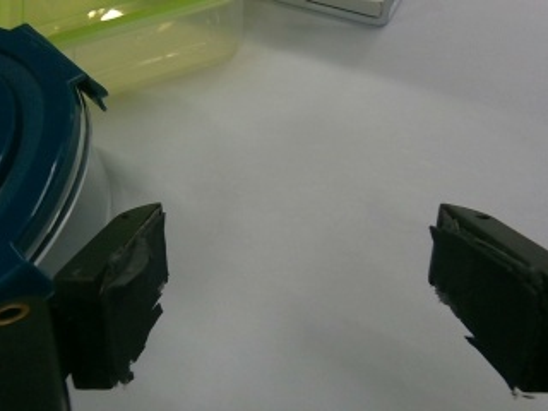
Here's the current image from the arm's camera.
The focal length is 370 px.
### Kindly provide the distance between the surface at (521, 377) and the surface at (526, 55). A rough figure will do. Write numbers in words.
Twenty-two centimetres.

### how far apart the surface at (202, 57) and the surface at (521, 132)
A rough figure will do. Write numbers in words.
Nineteen centimetres.

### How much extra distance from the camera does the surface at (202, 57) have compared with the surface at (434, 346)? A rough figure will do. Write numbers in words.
Nine centimetres.

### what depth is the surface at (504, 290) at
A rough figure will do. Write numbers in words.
Seven centimetres.

